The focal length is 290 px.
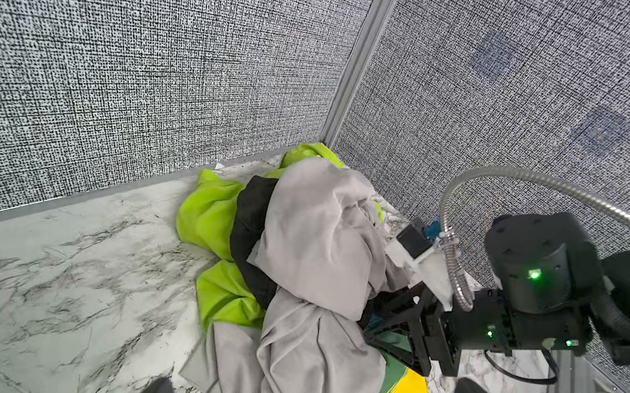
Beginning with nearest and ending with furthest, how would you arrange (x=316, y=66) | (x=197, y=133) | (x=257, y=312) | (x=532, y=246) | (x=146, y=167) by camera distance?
(x=532, y=246) < (x=257, y=312) < (x=146, y=167) < (x=197, y=133) < (x=316, y=66)

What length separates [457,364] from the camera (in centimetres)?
28.8

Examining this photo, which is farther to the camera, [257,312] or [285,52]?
[285,52]

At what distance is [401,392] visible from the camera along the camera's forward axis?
1.040 ft

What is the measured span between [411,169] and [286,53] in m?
0.402

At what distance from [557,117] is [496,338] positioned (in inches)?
19.48

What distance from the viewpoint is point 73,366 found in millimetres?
281

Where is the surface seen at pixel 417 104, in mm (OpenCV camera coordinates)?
(247, -203, 729)

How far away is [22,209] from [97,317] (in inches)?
7.69

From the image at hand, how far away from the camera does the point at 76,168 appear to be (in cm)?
44.0

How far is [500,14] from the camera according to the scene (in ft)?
1.962

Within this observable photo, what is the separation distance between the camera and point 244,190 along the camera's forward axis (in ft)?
1.380

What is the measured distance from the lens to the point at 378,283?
1.257ft

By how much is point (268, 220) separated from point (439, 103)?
1.744ft

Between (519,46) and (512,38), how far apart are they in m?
0.019

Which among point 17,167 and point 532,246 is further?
point 17,167

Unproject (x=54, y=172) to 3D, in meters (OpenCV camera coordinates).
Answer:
(-0.378, -0.030, 0.422)

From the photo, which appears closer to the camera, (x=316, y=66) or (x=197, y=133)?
(x=197, y=133)

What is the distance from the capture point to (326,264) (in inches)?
12.87

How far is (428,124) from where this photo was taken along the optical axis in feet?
2.370

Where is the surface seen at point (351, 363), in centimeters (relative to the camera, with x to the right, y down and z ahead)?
(4.5, 19.3, 33.8)

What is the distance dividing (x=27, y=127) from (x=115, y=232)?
15.8cm

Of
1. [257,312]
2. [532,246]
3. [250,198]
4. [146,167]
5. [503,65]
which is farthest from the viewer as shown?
[503,65]
